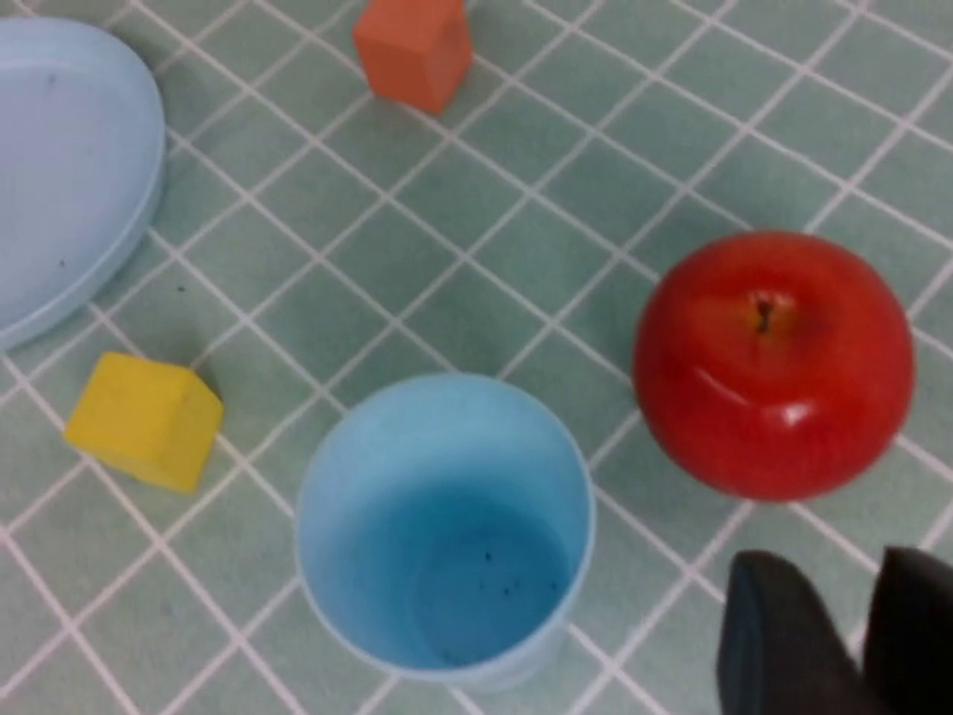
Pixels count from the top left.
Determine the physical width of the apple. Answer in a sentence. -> The width of the apple is 0.084 m.
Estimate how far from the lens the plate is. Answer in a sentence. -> The depth of the plate is 0.435 m.
